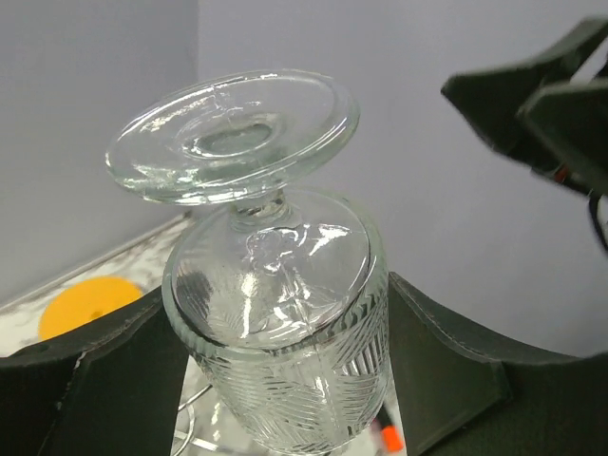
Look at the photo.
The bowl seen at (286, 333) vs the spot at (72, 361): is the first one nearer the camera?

No

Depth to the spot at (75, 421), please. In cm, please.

6.9 centimeters from the camera.

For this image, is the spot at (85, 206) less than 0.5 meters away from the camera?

No

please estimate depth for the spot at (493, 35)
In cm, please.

Around 51.6 centimeters.

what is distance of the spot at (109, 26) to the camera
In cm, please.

Around 60.7 centimeters.

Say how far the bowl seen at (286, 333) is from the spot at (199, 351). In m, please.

My estimate is 0.026 meters.

